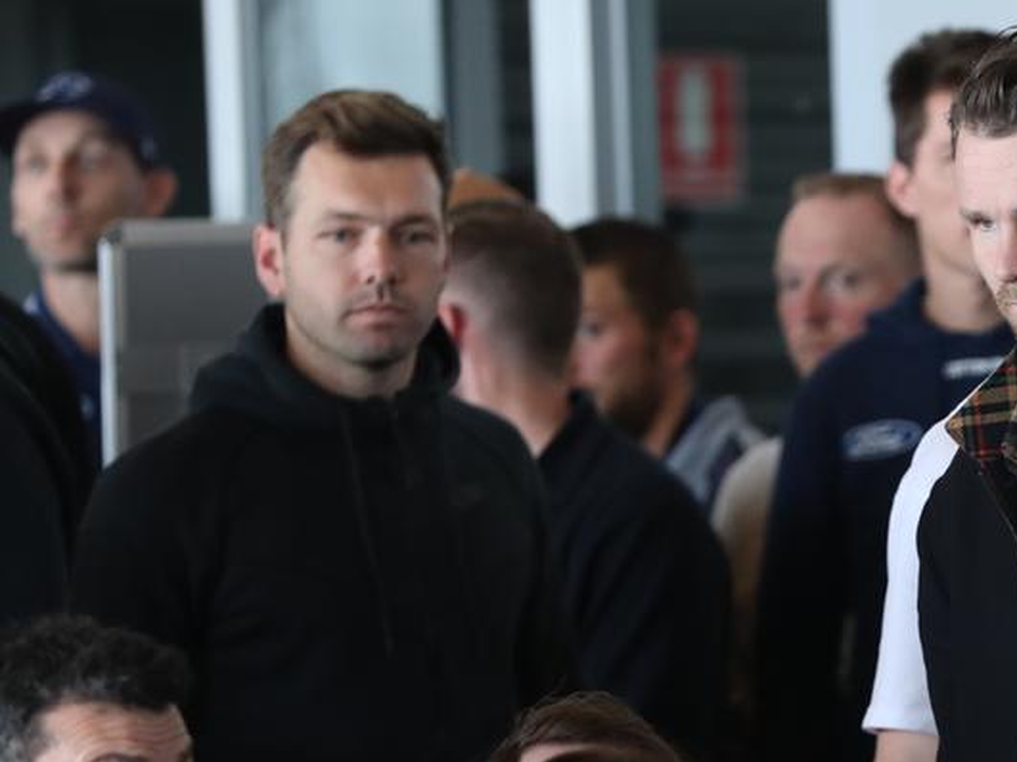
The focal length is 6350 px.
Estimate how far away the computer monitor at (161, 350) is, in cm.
978.1
